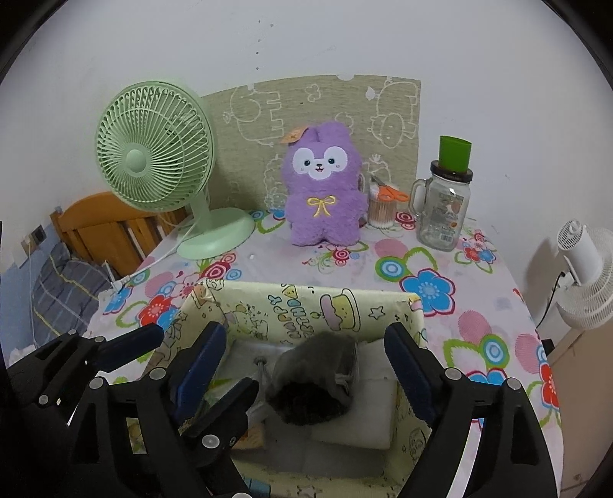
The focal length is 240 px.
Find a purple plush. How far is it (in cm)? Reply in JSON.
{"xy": [326, 206], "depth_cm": 35.7}
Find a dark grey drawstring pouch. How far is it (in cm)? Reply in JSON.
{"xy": [309, 388], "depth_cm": 13.7}
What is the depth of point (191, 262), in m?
0.400
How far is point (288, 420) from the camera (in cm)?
14.4
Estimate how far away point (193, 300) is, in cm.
19.0
